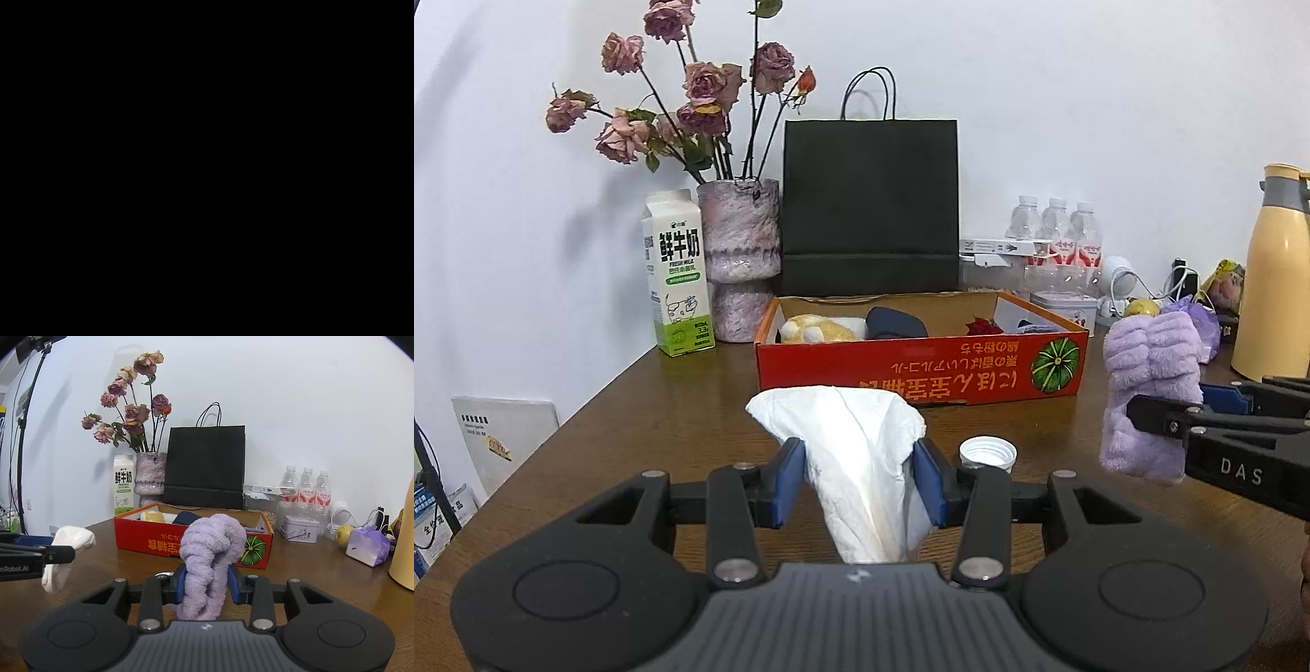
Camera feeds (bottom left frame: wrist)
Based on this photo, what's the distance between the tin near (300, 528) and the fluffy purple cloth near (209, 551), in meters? 0.472 m
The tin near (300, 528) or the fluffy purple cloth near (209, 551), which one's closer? the fluffy purple cloth
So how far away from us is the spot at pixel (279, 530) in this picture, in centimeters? 61.1 cm
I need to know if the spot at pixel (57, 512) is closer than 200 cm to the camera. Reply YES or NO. YES
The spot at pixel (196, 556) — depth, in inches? 5.0 in
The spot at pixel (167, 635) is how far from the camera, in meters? 0.050 m
